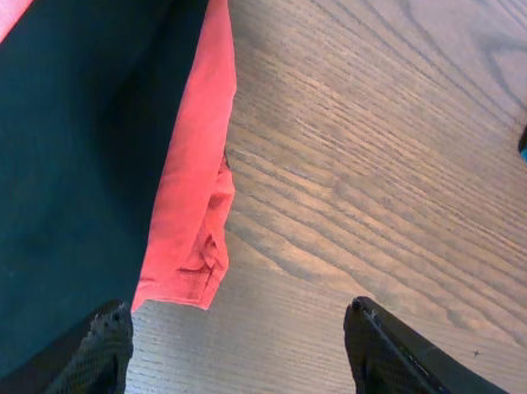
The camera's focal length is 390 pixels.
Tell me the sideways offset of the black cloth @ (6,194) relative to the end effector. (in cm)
Left: 11.5 cm
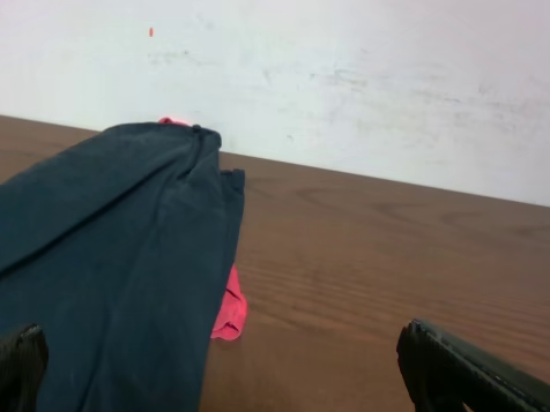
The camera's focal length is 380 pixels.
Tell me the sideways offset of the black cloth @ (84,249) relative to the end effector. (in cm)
Left: 11.8 cm
